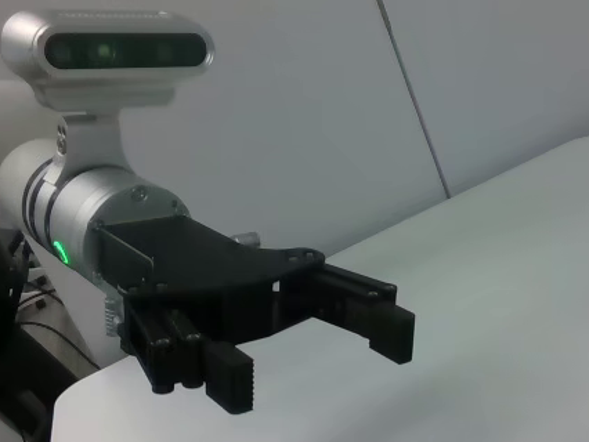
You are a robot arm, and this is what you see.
- estimated depth of the spot at (x=448, y=337): 60.0 cm
- the spot at (x=274, y=151) camera depth: 84.4 cm
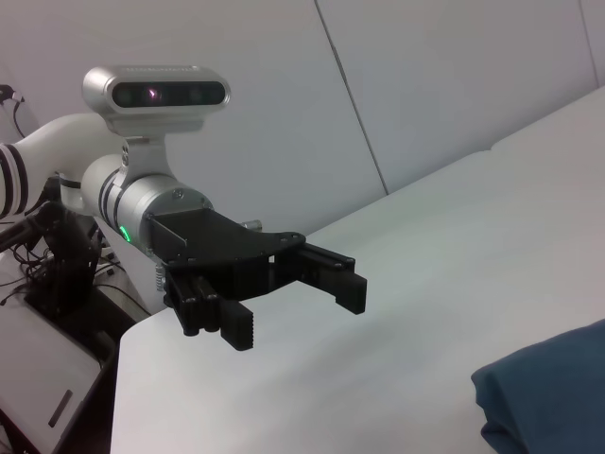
- estimated depth of the spot at (x=588, y=247): 52.2 cm
- the spot at (x=232, y=19) camera depth: 76.8 cm
